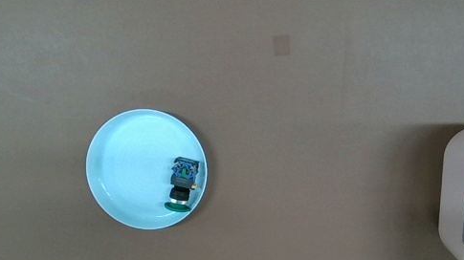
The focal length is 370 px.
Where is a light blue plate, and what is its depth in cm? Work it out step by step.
Pixel: (133, 151)
Endpoints: (146, 109), (146, 228)
Apparent span = 228 − 109 = 119 px
Physical span ≈ 18.3 cm
Distance from the camera = focal length × physical span / apparent span = 370 × 18.3 / 119 = 56.9 cm
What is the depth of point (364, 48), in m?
0.533
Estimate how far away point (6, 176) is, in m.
0.585
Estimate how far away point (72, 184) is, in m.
0.582
